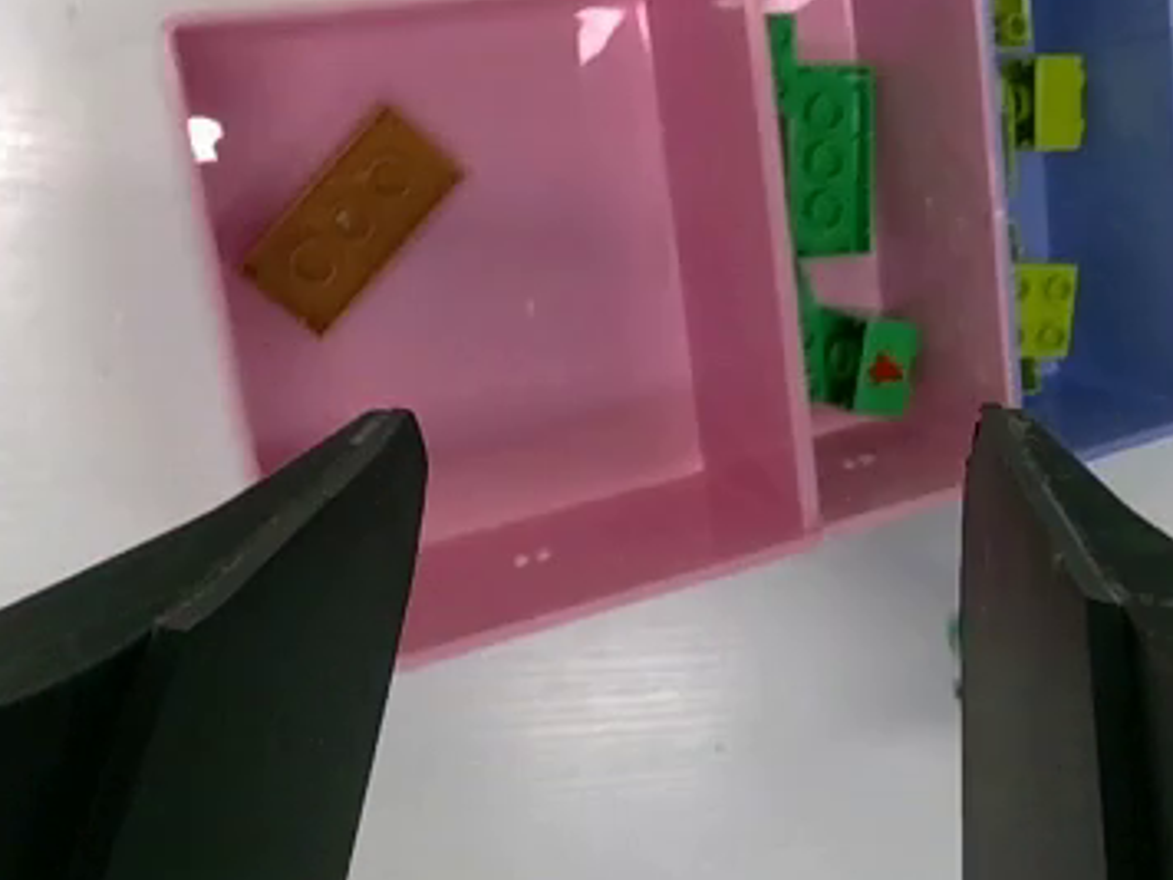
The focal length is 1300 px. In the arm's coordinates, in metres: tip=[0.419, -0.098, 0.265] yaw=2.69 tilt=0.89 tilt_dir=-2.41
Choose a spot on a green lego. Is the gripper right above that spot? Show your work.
Green lego: pixel (835, 93)
Going straight down, the gripper lands at: (315, 296)
Offset right in the image ≈ 0.165 m
Offset up in the image ≈ 0.062 m
Image right, in the arm's axes = (cos(yaw), sin(yaw)) = (cos(2.69), sin(2.69)) = (-0.900, 0.436)
Image up, in the arm's axes = (-sin(yaw), cos(yaw)) = (-0.436, -0.900)
Move = offset right × image right + offset up × image up = 0.165 × (-0.900, 0.436) + 0.062 × (-0.436, -0.900) = (-0.176, 0.016) m
Target = tip + move = (0.419, -0.098) + (-0.176, 0.016) = (0.243, -0.082) m
Distance to move = √((-0.176)² + 0.016²) = 0.177 m
Lined up (within 0.02 m)? 0.177 ≥ 0.02, so no
